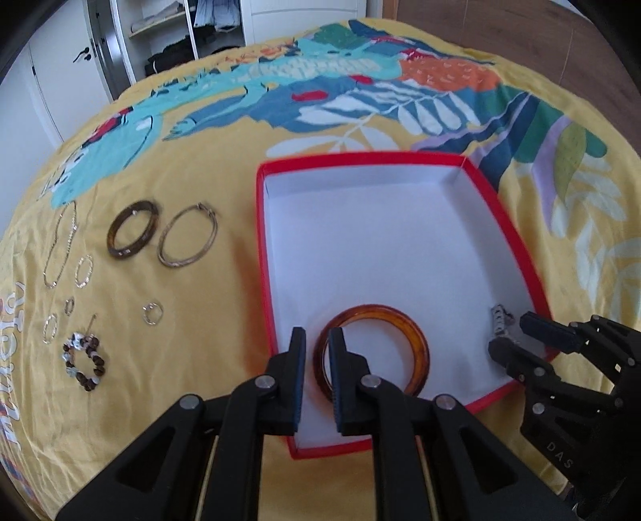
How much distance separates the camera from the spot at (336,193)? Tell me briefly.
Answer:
215 millimeters or so.
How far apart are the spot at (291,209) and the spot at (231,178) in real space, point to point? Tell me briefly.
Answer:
Approximately 82 millimeters.
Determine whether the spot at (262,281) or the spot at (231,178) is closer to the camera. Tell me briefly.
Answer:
The spot at (262,281), I think.
